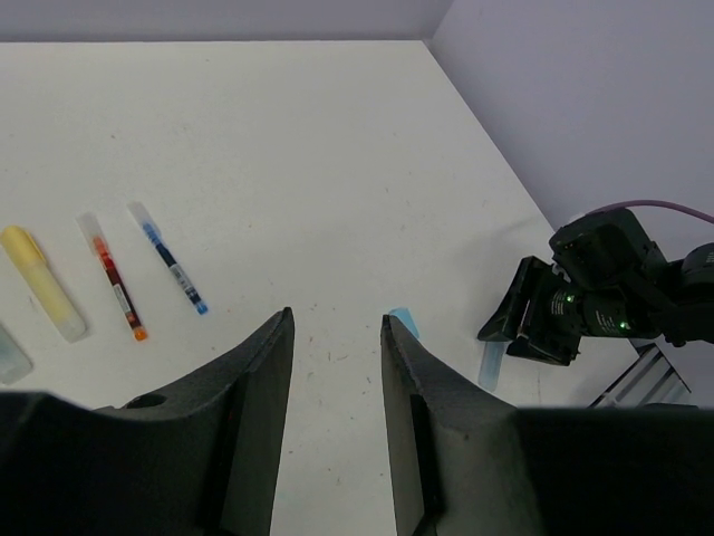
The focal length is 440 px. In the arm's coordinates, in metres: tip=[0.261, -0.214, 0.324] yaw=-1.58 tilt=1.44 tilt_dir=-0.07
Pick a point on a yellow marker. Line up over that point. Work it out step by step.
Yellow marker: pixel (26, 256)
Where the gripper would land: (207, 450)
Offset right in the picture: about -0.187 m
Offset up in the picture: about 0.144 m
Picture right, in the arm's axes = (cos(yaw), sin(yaw)) = (cos(-1.58), sin(-1.58)) = (-0.009, -1.000)
Picture up, in the arm's axes = (-sin(yaw), cos(yaw)) = (1.000, -0.009)
Move = offset right * picture right + offset up * picture up = -0.187 * (-0.009, -1.000) + 0.144 * (1.000, -0.009) = (0.146, 0.186) m
Target = tip + move = (0.261, -0.214) + (0.146, 0.186) = (0.407, -0.028) m
Distance to move = sqrt(0.146^2 + 0.186^2) = 0.236 m
Lined up to begin with (within 0.02 m)? 0.236 >= 0.02, so no
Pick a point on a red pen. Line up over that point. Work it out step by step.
Red pen: pixel (87, 222)
Where the gripper would land: (207, 450)
Offset right in the picture: about -0.156 m
Offset up in the picture: about 0.201 m
Picture right, in the arm's axes = (cos(yaw), sin(yaw)) = (cos(-1.58), sin(-1.58)) = (-0.009, -1.000)
Picture up, in the arm's axes = (-sin(yaw), cos(yaw)) = (1.000, -0.009)
Move = offset right * picture right + offset up * picture up = -0.156 * (-0.009, -1.000) + 0.201 * (1.000, -0.009) = (0.202, 0.154) m
Target = tip + move = (0.261, -0.214) + (0.202, 0.154) = (0.463, -0.060) m
Distance to move = sqrt(0.202^2 + 0.154^2) = 0.254 m
Lined up to begin with (within 0.02 m)? 0.254 >= 0.02, so no
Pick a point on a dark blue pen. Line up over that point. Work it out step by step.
Dark blue pen: pixel (137, 209)
Where the gripper would land: (207, 450)
Offset right in the picture: about -0.116 m
Offset up in the picture: about 0.230 m
Picture right, in the arm's axes = (cos(yaw), sin(yaw)) = (cos(-1.58), sin(-1.58)) = (-0.009, -1.000)
Picture up, in the arm's axes = (-sin(yaw), cos(yaw)) = (1.000, -0.009)
Move = offset right * picture right + offset up * picture up = -0.116 * (-0.009, -1.000) + 0.230 * (1.000, -0.009) = (0.231, 0.114) m
Target = tip + move = (0.261, -0.214) + (0.231, 0.114) = (0.492, -0.100) m
Distance to move = sqrt(0.231^2 + 0.114^2) = 0.258 m
Lined up to begin with (within 0.02 m)? 0.258 >= 0.02, so no
